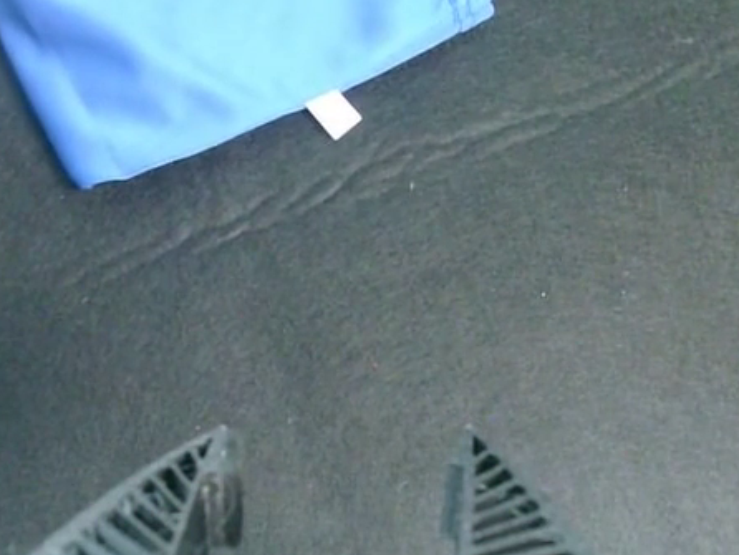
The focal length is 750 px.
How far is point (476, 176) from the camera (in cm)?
29.3
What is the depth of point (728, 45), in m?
0.306
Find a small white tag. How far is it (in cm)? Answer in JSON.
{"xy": [330, 108], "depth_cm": 29.1}
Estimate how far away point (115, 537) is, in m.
0.103
